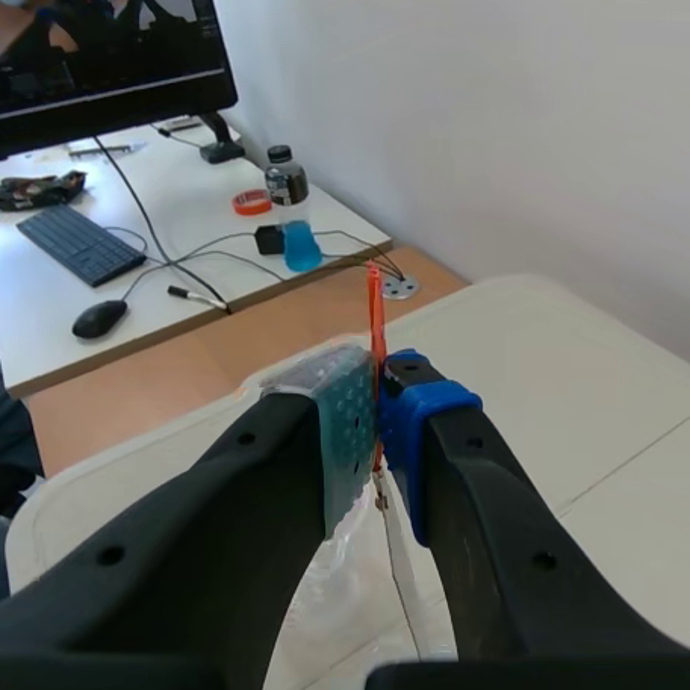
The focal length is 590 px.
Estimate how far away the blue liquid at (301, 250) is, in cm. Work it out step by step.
Physical span ≈ 8.9 cm
Opposite edges: (294, 223), (306, 270)
Span in pixels = sqrt((306 - 294)^2 + (270 - 223)^2) = 49 px
Depth = focal length * physical span / span in pixels = 590 * 8.9 / 49 = 107.2 cm
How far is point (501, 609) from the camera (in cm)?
6.1
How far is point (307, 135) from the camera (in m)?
1.359
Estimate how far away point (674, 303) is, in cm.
71.9
